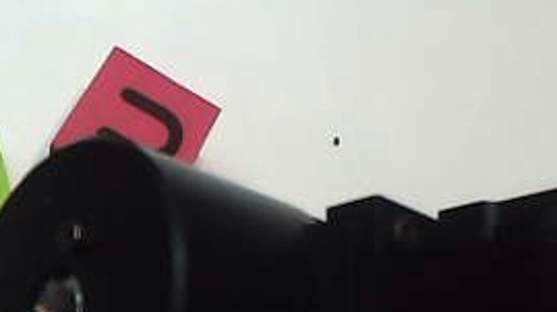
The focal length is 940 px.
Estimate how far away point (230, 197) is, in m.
0.143
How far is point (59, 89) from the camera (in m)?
0.423
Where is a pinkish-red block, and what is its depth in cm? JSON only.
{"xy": [133, 102], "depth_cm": 40.5}
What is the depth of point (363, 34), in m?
0.455
